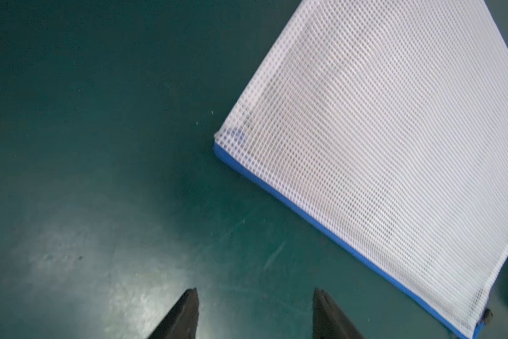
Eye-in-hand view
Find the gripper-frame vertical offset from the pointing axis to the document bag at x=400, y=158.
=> Up by 2.9 centimetres
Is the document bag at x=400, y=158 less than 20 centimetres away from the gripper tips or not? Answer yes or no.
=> Yes
